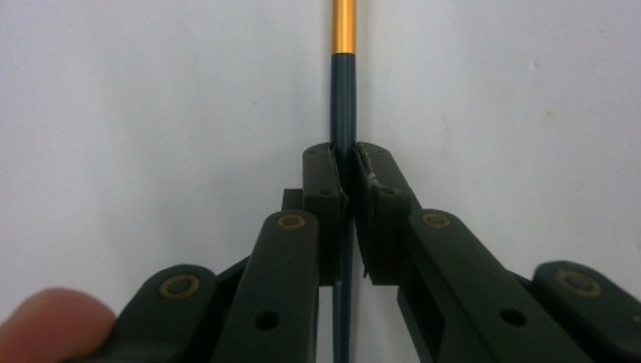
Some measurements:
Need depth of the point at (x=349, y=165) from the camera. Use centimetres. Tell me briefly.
The point at (x=349, y=165) is at a depth of 10.0 centimetres.

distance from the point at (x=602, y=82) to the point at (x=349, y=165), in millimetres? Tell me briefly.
The distance from the point at (x=602, y=82) to the point at (x=349, y=165) is 86 millimetres.

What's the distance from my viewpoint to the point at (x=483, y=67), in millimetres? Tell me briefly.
The point at (x=483, y=67) lies at roughly 106 millimetres from the camera.

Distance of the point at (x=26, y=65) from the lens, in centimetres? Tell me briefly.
In camera coordinates, the point at (x=26, y=65) has a depth of 11.5 centimetres.

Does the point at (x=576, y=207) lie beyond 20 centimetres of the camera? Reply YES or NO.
NO

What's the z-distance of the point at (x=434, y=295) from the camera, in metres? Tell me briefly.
The point at (x=434, y=295) lies at roughly 0.059 metres from the camera.

